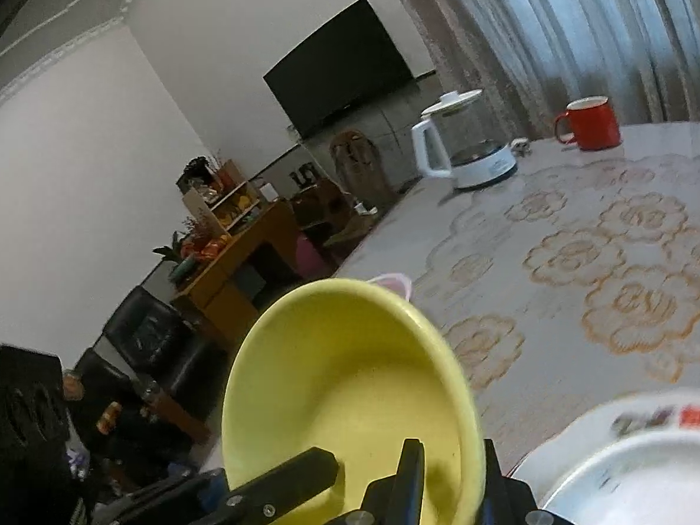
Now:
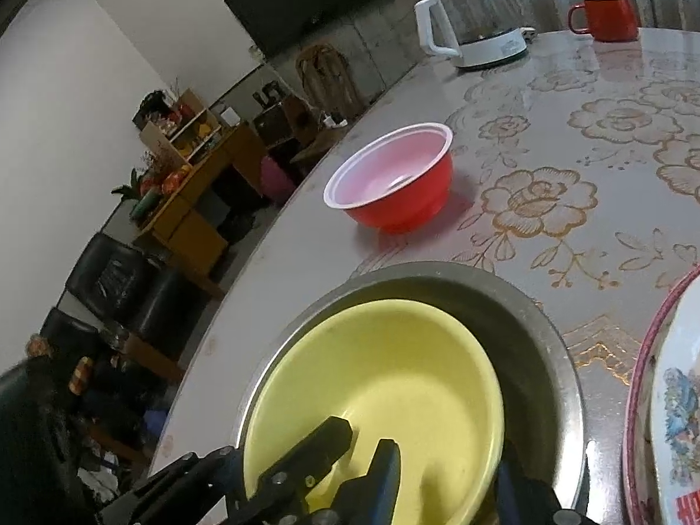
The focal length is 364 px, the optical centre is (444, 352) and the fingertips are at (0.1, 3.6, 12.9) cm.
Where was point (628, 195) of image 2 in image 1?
[548, 347]
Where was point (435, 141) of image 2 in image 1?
[397, 293]
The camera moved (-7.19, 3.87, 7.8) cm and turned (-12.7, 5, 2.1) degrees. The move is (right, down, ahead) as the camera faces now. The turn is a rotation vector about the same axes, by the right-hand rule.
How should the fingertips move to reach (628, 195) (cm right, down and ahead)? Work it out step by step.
Match in image 1: (548, 347)
Lens distortion: too large to triangulate
Estimated depth ~ 21.8 cm
Right of the camera ~ 13.2 cm
Down from the camera ~ -11.3 cm
Offset = (right, down, depth) - fingertips = (13.2, -11.3, 21.8) - (0.1, 3.6, 12.9) = (13.1, -14.9, 8.9) cm
Would closing now pinch that exact spot? no
